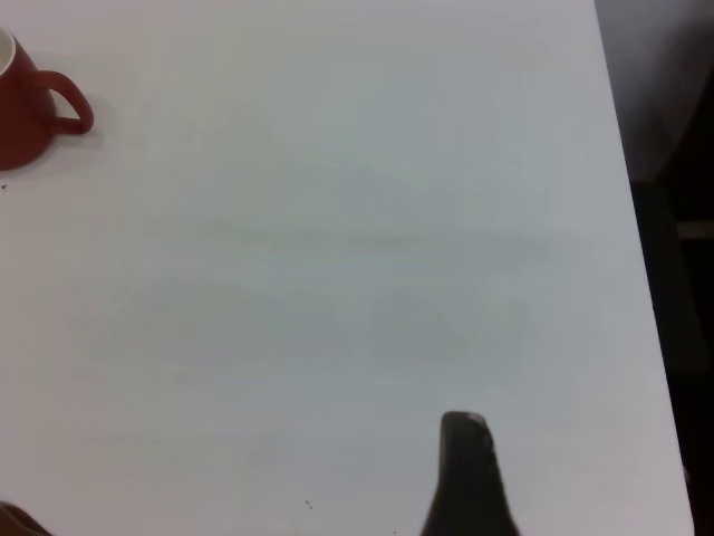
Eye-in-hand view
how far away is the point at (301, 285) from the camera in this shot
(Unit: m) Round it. 0.52 m
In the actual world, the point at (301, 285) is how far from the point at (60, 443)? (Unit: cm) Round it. 20 cm
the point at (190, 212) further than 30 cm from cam Yes
